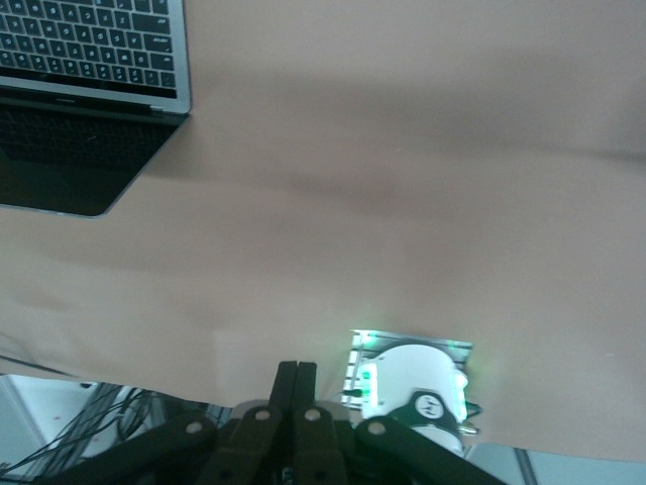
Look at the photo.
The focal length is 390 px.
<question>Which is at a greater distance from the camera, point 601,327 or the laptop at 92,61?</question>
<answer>point 601,327</answer>
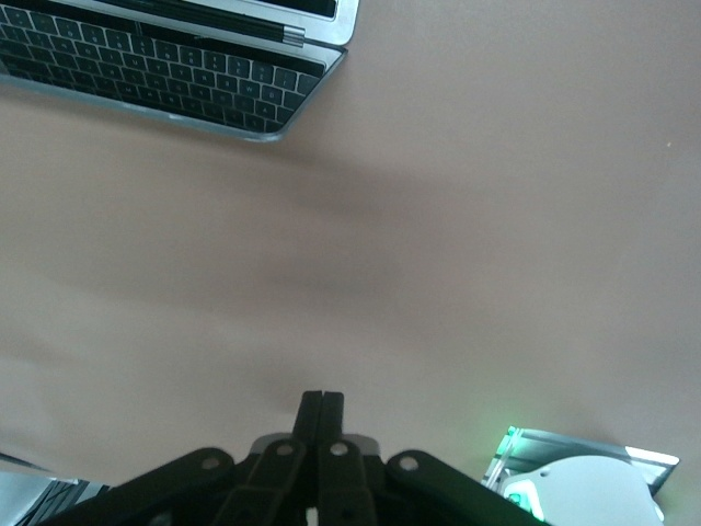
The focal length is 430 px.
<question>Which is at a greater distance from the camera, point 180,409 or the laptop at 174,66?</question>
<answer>point 180,409</answer>
